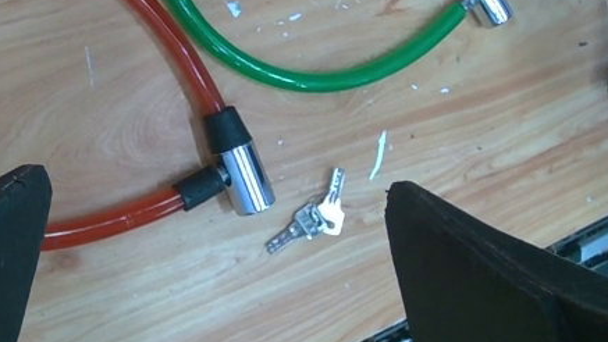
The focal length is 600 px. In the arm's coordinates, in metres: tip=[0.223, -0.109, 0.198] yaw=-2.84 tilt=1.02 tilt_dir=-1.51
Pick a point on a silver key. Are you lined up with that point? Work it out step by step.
Silver key: at (319, 216)
Where the gripper would land, going straight down: (90, 172)
Error right in the picture ≈ 0.140 m
Error up in the picture ≈ -0.025 m
Picture right, in the arm's axes = (cos(yaw), sin(yaw)) = (cos(-2.84), sin(-2.84)) = (-0.955, -0.297)
Picture up, in the arm's axes = (-sin(yaw), cos(yaw)) = (0.297, -0.955)
Move = error right × picture right + error up × picture up = 0.140 × (-0.955, -0.297) + (-0.025) × (0.297, -0.955) = (-0.141, -0.018) m
Target = tip + move = (0.223, -0.109) + (-0.141, -0.018) = (0.082, -0.127) m
Length of the move = √((-0.141)² + (-0.018)²) = 0.142 m
Lined up (within 0.02 m)? 0.142 ≥ 0.02, so no
